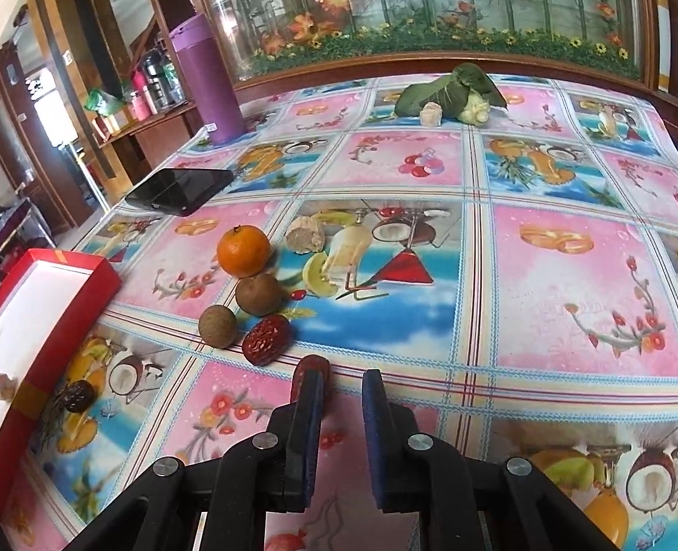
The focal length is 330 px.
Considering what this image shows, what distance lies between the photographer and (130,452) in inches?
5.05

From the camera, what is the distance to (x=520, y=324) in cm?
14.1

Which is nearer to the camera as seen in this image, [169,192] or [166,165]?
[169,192]

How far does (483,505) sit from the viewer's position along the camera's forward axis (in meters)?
0.057

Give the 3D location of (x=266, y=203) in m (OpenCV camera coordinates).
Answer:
(-0.062, -0.062, 0.272)

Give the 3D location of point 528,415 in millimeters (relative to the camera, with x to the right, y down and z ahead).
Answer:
(79, 57, 109)

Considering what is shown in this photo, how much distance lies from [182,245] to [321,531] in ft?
0.799

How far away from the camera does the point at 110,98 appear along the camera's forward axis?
1.343 meters

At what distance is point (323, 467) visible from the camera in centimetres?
11.4

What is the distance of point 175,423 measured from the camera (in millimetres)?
139

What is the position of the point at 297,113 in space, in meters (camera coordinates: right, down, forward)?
(-0.066, -0.260, 0.472)

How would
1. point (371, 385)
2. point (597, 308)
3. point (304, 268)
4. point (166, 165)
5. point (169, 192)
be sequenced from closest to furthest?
1. point (371, 385)
2. point (597, 308)
3. point (304, 268)
4. point (169, 192)
5. point (166, 165)

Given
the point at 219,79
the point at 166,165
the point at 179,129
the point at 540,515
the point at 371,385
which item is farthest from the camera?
the point at 179,129

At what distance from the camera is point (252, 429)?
0.131m

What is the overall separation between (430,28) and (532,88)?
881mm

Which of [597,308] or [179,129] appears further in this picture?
[179,129]

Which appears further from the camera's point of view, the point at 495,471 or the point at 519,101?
the point at 519,101

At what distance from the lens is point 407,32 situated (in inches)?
37.93

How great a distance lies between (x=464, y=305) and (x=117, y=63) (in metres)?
2.433

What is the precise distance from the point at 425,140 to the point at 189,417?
1.042 ft

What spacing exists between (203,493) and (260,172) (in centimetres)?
32.1

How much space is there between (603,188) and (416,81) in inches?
13.31

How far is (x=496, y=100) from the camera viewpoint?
1.008 ft
